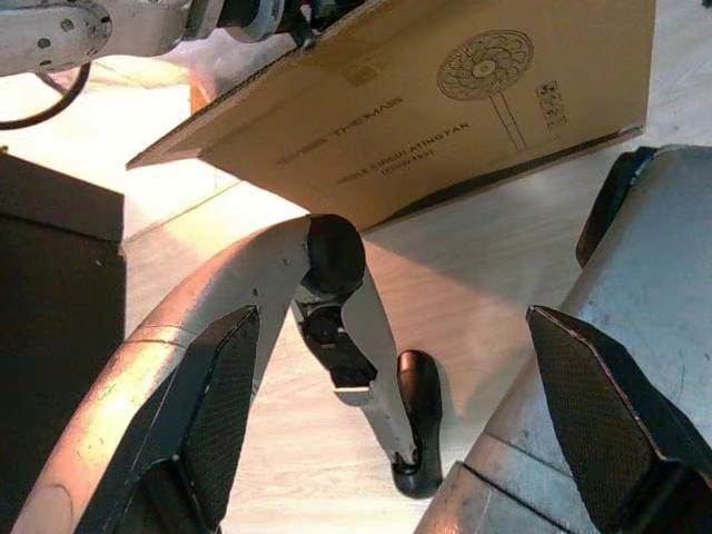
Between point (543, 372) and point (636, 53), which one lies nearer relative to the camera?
point (543, 372)

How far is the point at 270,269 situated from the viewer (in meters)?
0.340

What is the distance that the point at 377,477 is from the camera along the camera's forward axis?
0.657 m

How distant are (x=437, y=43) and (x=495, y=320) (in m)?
0.391

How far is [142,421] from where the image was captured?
72mm

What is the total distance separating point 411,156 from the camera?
52.2 cm

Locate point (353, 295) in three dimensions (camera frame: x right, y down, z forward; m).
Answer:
(-0.003, 0.033, 0.441)

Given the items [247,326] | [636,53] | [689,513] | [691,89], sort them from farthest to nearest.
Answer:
[691,89]
[636,53]
[247,326]
[689,513]

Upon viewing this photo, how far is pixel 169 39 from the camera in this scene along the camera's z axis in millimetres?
236

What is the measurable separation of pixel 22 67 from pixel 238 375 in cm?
19.7

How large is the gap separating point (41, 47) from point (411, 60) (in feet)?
0.847

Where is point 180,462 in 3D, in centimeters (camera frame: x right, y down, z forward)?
(-2.6, 3.0, 6.8)

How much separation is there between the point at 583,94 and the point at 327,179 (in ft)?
0.945

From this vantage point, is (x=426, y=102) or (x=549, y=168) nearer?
(x=426, y=102)

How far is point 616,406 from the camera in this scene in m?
0.076

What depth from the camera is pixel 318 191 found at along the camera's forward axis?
22.53 inches

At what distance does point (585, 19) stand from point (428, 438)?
0.493 m

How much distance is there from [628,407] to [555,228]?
58.6cm

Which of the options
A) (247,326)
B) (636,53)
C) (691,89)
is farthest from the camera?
(691,89)

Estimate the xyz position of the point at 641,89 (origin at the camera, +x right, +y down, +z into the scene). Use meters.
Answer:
(0.298, -0.180, 0.468)

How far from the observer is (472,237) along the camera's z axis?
671 millimetres

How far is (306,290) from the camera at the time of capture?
0.407 meters

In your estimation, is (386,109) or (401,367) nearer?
(386,109)
